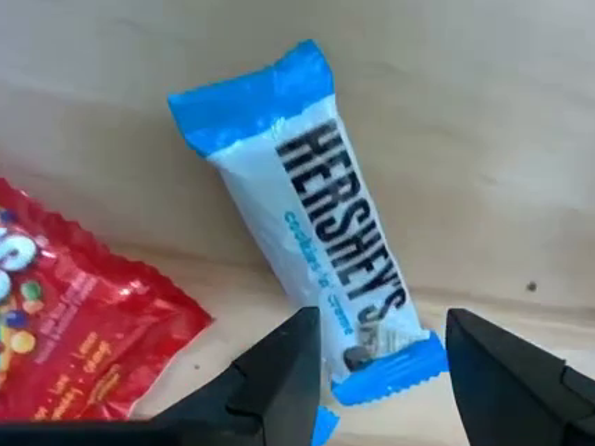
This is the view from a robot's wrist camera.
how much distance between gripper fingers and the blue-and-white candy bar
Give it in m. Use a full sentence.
From the fingertips, the distance to the blue-and-white candy bar comes to 0.030 m.
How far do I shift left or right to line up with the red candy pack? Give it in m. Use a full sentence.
For the fingers to line up with the red candy pack, the hand should shift 0.087 m left.
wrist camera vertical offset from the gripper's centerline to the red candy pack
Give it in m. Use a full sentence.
In the end effector frame, the vertical misalignment between the approach axis and the red candy pack is 0.006 m up.
